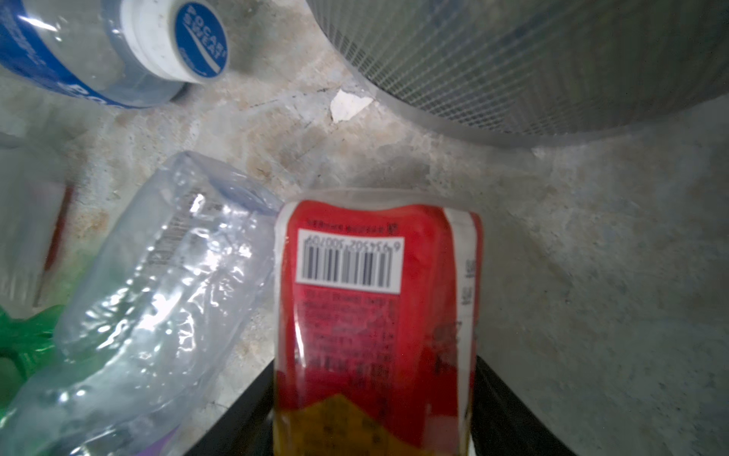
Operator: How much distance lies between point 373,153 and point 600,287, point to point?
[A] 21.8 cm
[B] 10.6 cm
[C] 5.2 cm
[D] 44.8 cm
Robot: [B]
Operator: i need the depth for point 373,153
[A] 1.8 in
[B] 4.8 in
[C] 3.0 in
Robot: [B]
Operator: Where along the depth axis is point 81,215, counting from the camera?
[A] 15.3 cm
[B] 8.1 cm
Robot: [A]
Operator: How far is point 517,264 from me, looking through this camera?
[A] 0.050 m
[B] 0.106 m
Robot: [B]
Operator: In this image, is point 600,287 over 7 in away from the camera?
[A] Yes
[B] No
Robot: [B]
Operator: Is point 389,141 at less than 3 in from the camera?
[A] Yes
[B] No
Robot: [B]
